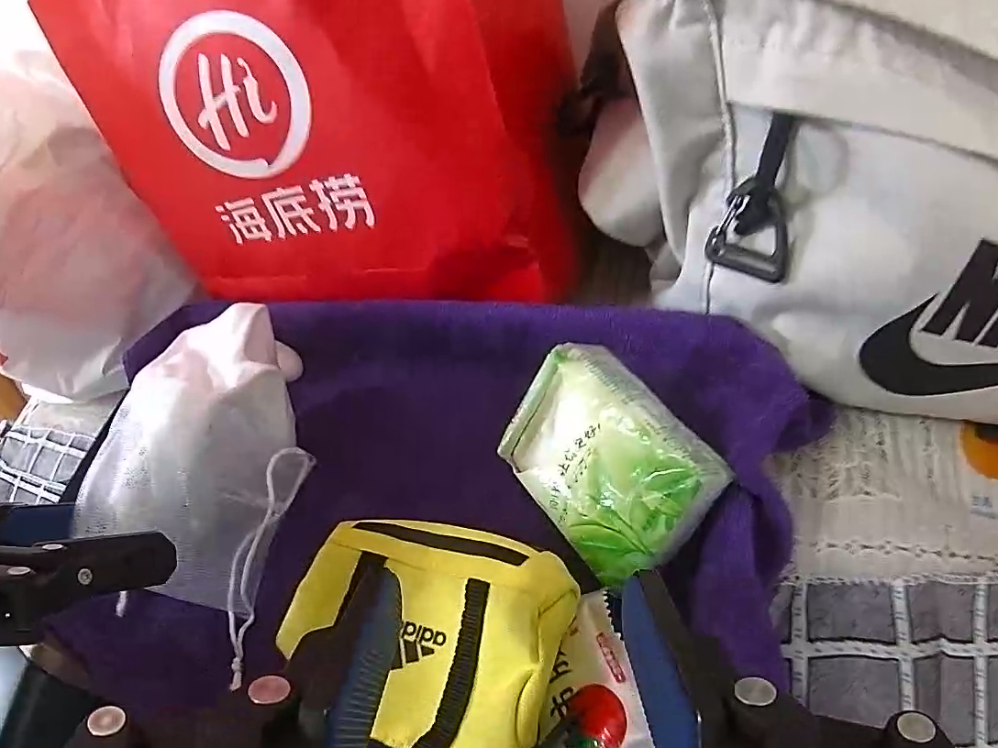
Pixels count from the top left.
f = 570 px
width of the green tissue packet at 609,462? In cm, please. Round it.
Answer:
About 5 centimeters.
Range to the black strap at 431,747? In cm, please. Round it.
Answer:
That's 15 centimeters.
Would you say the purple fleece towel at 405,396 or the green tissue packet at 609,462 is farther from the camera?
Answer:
The purple fleece towel is further.
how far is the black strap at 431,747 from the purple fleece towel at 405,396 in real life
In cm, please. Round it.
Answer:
Somewhere around 16 centimeters.
